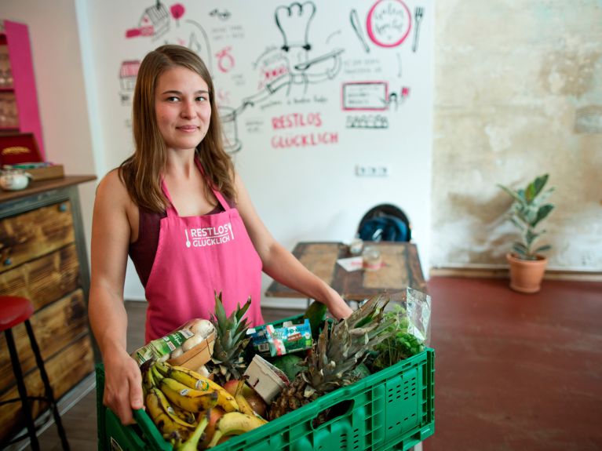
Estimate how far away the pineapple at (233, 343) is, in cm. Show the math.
Endpoints: (221, 293), (218, 380)
Actual size: about 20.8 cm
Size in pixels = sqrt((221 - 218)^2 + (380 - 293)^2) = 87 px
Focal length: about 480 px
Depth = focal length * actual size / size in pixels = 480 * 20.8 / 87 = 114.8 cm
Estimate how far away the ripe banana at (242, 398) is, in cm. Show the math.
Endpoints: (239, 380), (251, 415)
Actual size: about 7.9 cm
Size in pixels = sqrt((251 - 239)^2 + (415 - 380)^2) = 37 px
Depth = focal length * actual size / size in pixels = 480 * 7.9 / 37 = 102.5 cm
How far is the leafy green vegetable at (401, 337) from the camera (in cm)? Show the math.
Endpoints: (368, 369), (420, 338)
Actual size: about 13.8 cm
Size in pixels = sqrt((420 - 368)^2 + (369 - 338)^2) = 61 px
Depth = focal length * actual size / size in pixels = 480 * 13.8 / 61 = 108.6 cm
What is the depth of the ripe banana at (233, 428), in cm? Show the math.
Endpoints: (207, 446), (267, 421)
Actual size: about 12.0 cm
Size in pixels = sqrt((267 - 207)^2 + (446 - 421)^2) = 65 px
Depth = focal length * actual size / size in pixels = 480 * 12.0 / 65 = 88.6 cm
